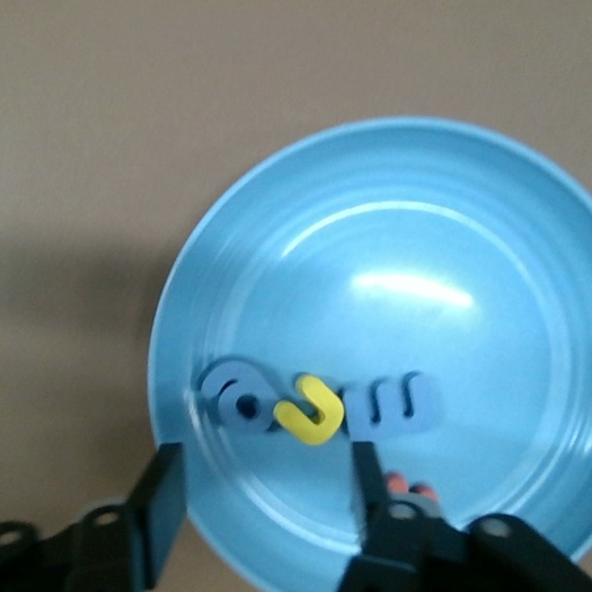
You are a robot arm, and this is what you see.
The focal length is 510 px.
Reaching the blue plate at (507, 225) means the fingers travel 3.8 inches to the right, 3.0 inches up and 2.2 inches forward.
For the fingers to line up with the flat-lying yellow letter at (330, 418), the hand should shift 0.9 inches to the right.
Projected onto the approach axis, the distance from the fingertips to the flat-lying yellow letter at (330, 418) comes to 1.5 inches.
